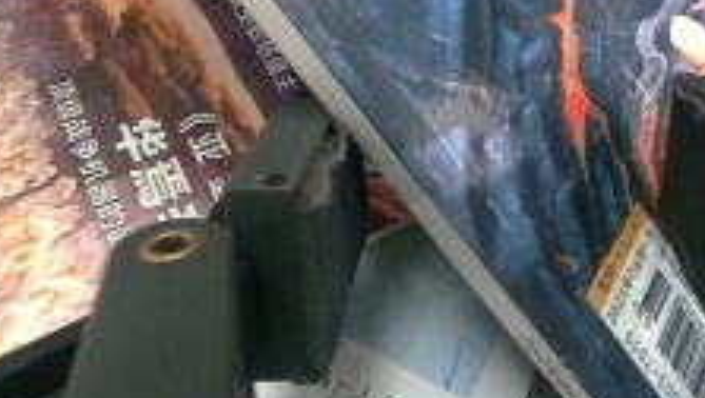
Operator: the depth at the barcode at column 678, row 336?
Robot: 3.7 in
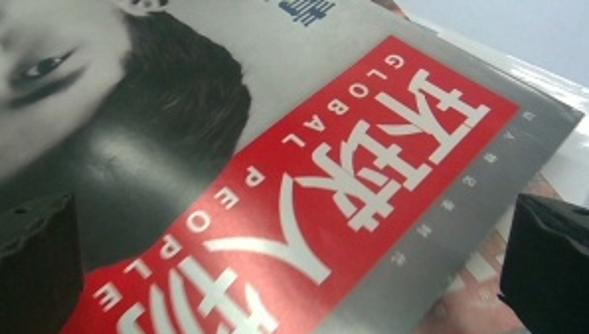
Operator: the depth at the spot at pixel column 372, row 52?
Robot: 6.0 in
